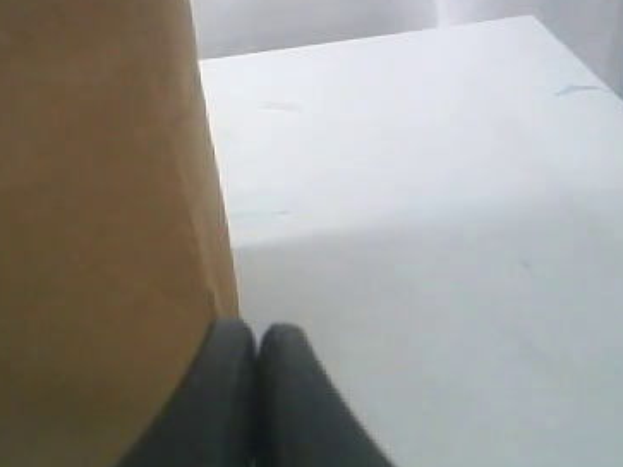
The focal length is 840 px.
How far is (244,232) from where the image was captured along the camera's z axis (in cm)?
50.3

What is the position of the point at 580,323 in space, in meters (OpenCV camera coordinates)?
(0.125, 0.041, 0.411)

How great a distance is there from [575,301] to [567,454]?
95mm

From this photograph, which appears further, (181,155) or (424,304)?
(424,304)

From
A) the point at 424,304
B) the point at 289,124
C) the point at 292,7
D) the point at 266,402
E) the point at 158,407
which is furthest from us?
the point at 292,7

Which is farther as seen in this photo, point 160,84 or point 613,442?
point 613,442

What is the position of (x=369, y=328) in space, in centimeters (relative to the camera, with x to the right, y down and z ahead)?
(2.8, 4.6, 42.2)

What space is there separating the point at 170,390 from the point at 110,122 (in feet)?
0.412

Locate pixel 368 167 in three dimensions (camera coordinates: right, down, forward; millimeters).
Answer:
(37, -43, 553)

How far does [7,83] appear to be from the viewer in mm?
246

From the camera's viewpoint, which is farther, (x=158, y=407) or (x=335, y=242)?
(x=335, y=242)

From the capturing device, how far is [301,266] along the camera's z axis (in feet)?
1.537

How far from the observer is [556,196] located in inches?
19.74

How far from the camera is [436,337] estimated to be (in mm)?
412

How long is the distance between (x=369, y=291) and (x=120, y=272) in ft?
0.576

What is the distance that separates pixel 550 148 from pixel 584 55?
0.341 meters

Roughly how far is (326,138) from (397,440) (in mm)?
277

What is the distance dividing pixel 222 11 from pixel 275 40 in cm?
5.9

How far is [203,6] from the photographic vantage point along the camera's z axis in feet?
2.541

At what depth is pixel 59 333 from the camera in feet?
0.999

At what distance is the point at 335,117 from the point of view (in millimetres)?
617

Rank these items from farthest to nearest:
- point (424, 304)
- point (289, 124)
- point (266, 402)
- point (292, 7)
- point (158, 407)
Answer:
point (292, 7) > point (289, 124) > point (424, 304) > point (158, 407) > point (266, 402)

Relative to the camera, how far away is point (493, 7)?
80.6 cm
